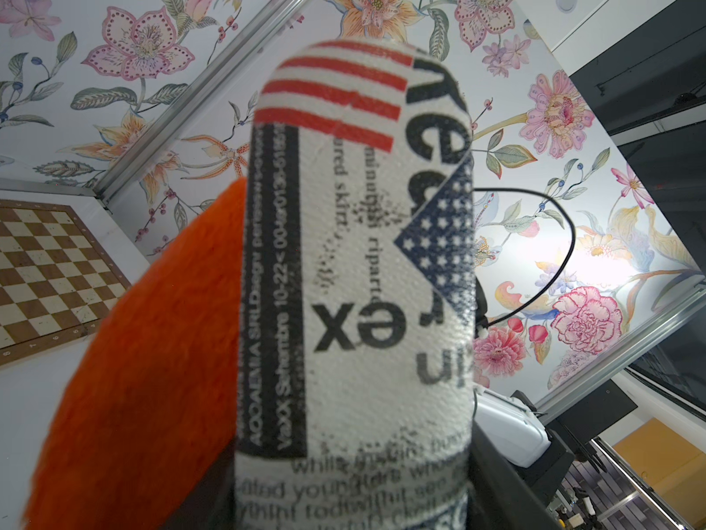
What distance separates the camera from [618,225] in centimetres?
65.2

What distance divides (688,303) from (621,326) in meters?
0.14

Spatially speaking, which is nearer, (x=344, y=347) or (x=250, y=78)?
(x=344, y=347)

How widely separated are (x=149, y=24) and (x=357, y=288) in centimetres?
67.3

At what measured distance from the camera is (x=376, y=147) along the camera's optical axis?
0.207ft

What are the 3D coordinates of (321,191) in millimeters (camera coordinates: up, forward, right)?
(14, 62, -6)

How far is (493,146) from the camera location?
2.138ft

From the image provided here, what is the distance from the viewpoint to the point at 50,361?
395 millimetres

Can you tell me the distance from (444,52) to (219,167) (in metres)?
0.56

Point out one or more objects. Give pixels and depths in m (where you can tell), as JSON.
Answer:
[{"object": "case", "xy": [352, 275], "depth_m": 0.062}, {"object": "cloth", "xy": [146, 368]}]

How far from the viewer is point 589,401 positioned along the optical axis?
78.2 centimetres

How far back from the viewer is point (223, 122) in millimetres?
686

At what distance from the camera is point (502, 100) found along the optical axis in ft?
2.09

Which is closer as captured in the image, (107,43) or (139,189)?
(107,43)

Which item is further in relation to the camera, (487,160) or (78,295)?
(487,160)

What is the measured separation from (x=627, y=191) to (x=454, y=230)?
0.83 m

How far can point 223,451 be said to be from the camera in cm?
8.6

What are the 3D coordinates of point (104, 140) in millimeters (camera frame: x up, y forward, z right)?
(239, 614, -508)
